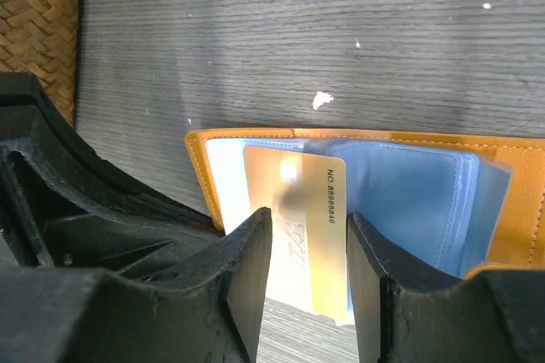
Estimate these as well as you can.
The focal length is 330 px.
the woven tray near (35, 24) lateral displacement relative to the gripper	left: 14.6 cm
distance, fingertips to the card near (295, 181)	1.9 cm
the woven tray near (35, 24) depth along approach from the jaw tips	9.2 cm
